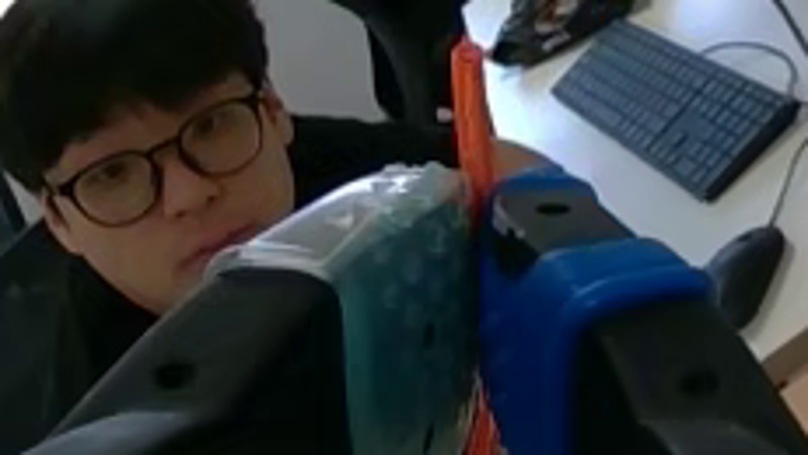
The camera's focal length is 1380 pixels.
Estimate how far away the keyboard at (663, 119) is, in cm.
136.8
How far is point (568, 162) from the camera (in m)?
1.383
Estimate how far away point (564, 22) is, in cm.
159.0
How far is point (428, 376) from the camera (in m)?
0.119
